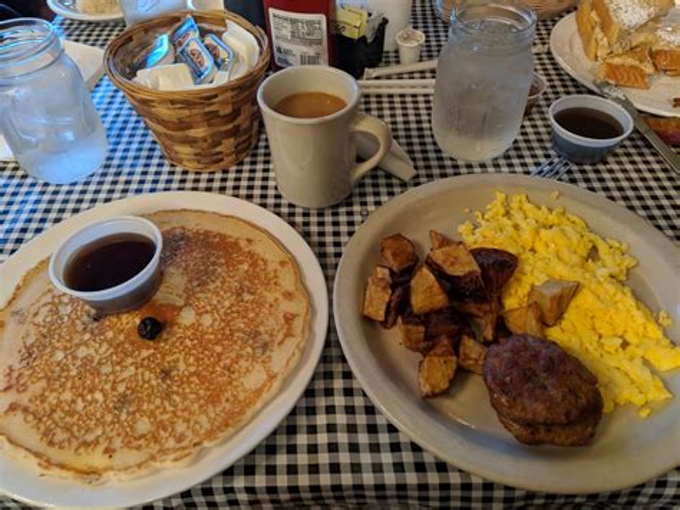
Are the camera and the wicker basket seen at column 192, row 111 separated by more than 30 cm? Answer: yes
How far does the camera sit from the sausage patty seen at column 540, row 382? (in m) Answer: approx. 0.427 m
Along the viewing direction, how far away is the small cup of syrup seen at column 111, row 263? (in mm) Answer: approx. 504 mm
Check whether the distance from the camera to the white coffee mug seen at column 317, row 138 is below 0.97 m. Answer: yes
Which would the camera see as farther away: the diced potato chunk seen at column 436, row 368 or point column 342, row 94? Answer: point column 342, row 94
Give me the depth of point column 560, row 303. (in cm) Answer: approx. 48.1 cm
